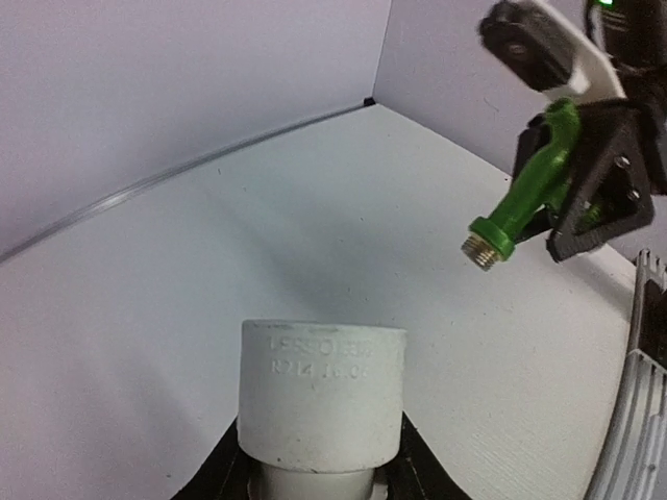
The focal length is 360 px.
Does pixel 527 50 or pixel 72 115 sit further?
pixel 72 115

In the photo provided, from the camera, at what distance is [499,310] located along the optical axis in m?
0.414

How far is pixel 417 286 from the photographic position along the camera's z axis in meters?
0.428

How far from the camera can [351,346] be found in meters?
0.062

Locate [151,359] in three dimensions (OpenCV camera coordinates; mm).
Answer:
(-174, 117, 315)

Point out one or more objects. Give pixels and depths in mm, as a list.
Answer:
- green tap [537,178]: 160 mm
- white fitting [321,392]: 60 mm

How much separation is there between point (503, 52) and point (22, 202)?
1.935 feet

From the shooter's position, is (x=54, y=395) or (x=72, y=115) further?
(x=72, y=115)

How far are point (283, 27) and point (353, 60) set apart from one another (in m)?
0.231

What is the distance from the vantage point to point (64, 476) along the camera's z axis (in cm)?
21.2

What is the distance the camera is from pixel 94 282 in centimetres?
36.7

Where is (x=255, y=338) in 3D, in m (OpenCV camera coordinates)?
(-0.014, 0.019, 0.067)

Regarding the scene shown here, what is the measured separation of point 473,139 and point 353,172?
0.337 m

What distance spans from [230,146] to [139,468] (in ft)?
1.770

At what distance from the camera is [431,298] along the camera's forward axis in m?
0.418

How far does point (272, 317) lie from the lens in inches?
14.72

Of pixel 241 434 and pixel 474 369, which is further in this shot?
pixel 474 369

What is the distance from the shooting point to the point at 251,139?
2.140ft
